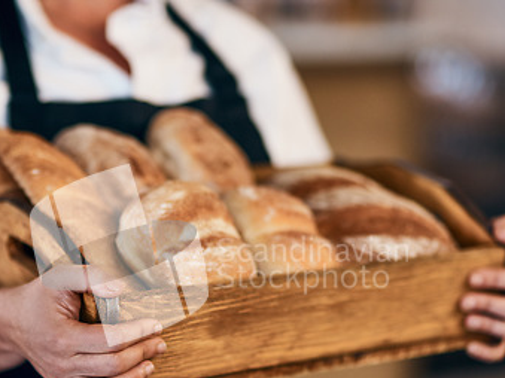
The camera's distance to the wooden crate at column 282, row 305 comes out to 0.738 m.
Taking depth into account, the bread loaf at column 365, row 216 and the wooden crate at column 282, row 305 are 0.136 m apart.
